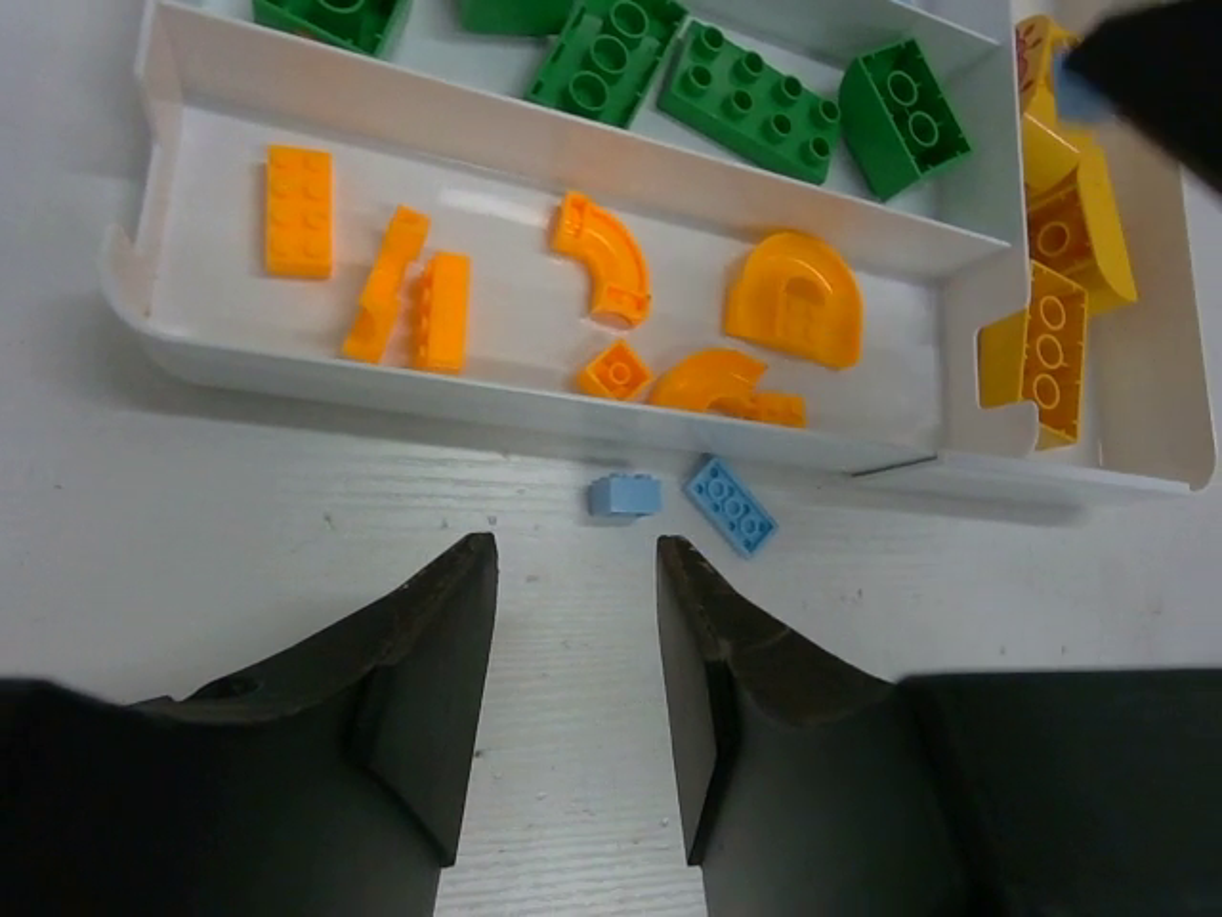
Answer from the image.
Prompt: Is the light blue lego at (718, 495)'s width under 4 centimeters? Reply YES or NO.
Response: YES

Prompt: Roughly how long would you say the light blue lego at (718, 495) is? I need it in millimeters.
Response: Best guess, 31 millimeters.

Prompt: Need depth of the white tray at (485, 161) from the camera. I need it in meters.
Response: Looks like 0.22 meters.

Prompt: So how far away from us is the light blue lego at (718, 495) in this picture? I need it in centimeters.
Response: Roughly 24 centimeters.

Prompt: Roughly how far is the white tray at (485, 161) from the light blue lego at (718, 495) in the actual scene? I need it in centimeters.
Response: That's roughly 12 centimeters.

